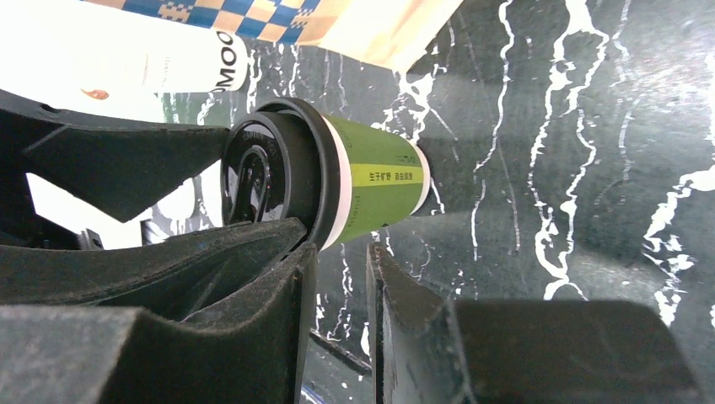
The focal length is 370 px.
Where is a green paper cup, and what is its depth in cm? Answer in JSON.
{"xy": [338, 176], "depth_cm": 16.9}
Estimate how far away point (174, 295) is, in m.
0.127
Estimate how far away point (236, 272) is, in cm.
14.8
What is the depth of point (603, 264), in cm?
19.3
